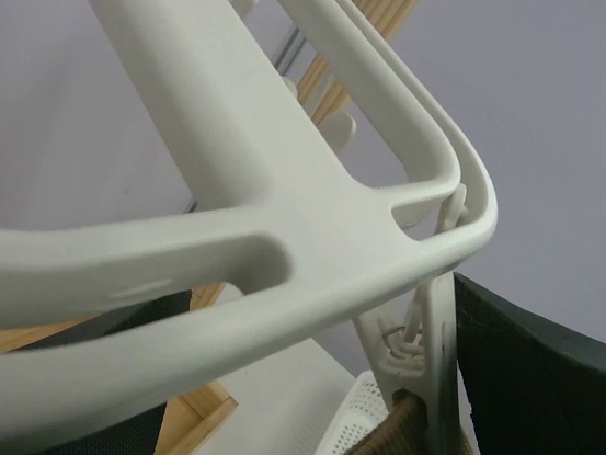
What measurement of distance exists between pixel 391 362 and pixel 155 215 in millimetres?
804

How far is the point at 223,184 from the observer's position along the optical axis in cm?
8.2

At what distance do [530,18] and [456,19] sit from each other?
11.2 centimetres

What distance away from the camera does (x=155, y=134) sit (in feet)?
2.239

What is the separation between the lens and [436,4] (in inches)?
27.54

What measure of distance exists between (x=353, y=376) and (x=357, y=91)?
755mm

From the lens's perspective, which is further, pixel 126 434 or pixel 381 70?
pixel 381 70

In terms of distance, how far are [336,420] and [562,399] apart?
25.05 inches

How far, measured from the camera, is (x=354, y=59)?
0.420 feet

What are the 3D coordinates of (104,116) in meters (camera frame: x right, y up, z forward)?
(-0.262, 0.146, 0.575)

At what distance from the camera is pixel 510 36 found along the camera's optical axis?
26.26 inches

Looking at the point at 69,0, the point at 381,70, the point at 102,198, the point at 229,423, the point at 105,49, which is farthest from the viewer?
the point at 102,198

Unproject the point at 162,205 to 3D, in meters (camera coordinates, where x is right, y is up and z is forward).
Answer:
(-0.272, 0.043, 0.844)

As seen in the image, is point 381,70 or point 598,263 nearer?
point 381,70

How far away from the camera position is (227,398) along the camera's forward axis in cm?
53.2

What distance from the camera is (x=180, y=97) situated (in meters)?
0.090

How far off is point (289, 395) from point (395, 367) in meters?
0.618

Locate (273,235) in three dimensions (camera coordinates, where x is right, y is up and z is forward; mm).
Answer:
(-5, -1, 75)

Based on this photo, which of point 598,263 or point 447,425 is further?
point 598,263

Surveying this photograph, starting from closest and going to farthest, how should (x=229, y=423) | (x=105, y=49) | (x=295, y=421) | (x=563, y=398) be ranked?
(x=563, y=398) → (x=105, y=49) → (x=229, y=423) → (x=295, y=421)

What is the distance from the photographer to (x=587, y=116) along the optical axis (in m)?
0.646

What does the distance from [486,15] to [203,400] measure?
2.325 ft

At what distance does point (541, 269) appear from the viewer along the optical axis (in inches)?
27.87
